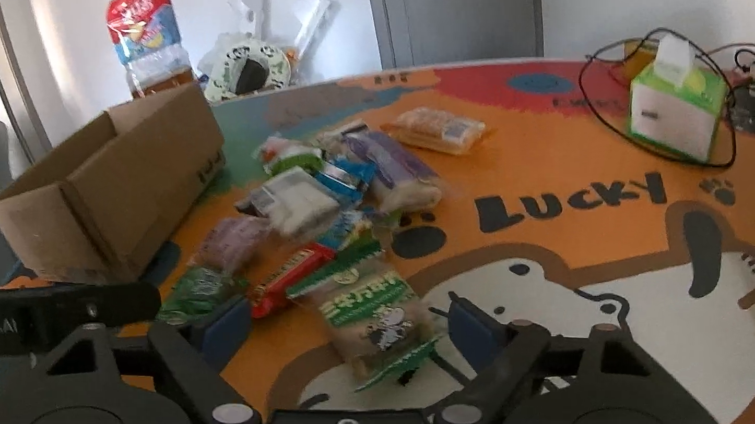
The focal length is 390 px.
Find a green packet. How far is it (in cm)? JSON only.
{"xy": [382, 329], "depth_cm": 18.4}
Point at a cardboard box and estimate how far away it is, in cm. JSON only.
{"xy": [97, 207], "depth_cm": 23.5}
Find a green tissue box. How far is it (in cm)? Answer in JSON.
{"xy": [669, 108], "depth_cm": 26.2}
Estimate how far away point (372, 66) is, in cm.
198.1
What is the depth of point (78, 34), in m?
1.934
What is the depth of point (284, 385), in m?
0.189
